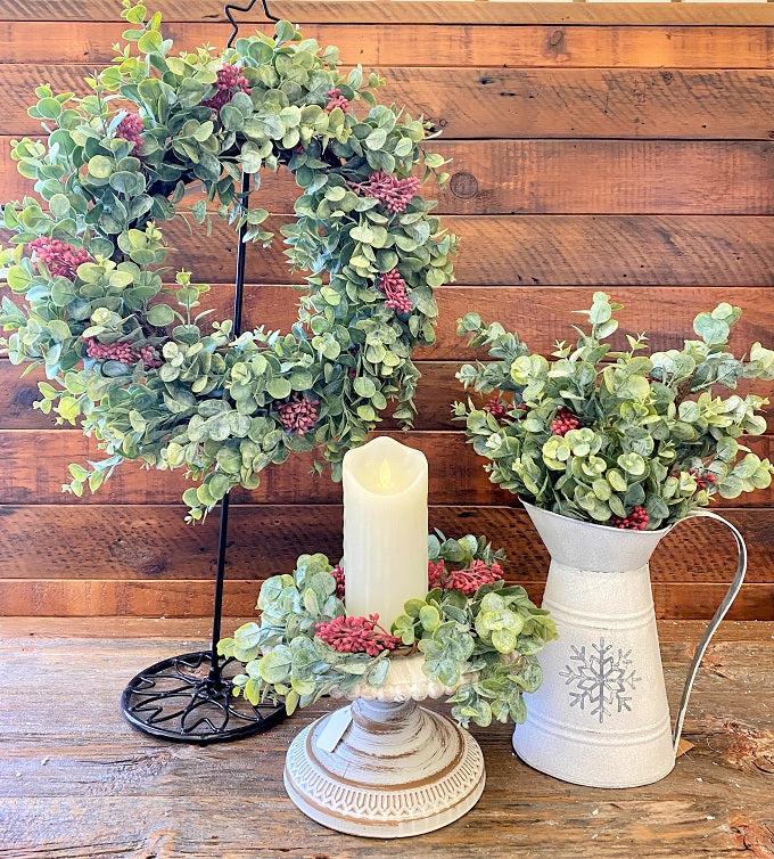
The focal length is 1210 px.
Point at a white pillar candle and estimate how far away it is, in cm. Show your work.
Location: (384, 529)
Edge pixels: (384, 627), (386, 438)
Span in pixels = sqrt((386 - 384)**2 + (627 - 438)**2) = 189 px
Physical span ~ 17.0 cm
Depth = focal length * physical span / span in pixels = 1210 * 17.0 / 189 = 108.8 cm
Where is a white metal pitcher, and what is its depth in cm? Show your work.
Location: (604, 659)
Edge pixels: (598, 786), (614, 529)
Span in pixels = sqrt((614 - 598)**2 + (786 - 529)**2) = 257 px
Physical span ~ 24.2 cm
Depth = focal length * physical span / span in pixels = 1210 * 24.2 / 257 = 113.9 cm
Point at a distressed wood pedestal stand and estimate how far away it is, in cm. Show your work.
Location: (385, 761)
Edge pixels: (285, 782), (476, 745)
Span in pixels = sqrt((476 - 285)**2 + (782 - 745)**2) = 195 px
Physical span ~ 17.7 cm
Depth = focal length * physical span / span in pixels = 1210 * 17.7 / 195 = 109.8 cm
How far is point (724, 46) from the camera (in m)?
1.462
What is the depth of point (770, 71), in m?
1.463
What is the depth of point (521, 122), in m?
1.468
